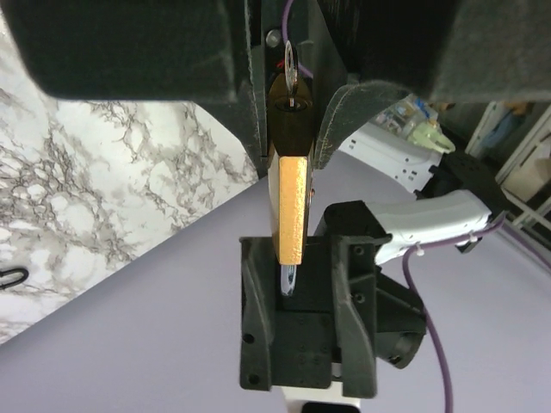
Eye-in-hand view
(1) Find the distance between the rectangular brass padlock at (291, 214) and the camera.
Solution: 4.5 inches
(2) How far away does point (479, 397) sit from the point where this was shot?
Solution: 22.2 inches
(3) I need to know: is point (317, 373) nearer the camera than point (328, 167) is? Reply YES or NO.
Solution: YES
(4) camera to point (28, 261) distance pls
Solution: 23.0 inches
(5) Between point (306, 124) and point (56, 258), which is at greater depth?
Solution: Point (56, 258)
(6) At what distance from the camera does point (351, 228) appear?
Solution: 13.6 inches
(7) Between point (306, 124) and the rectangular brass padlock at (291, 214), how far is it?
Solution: 1.2 inches
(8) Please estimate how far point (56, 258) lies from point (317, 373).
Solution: 23.0 inches
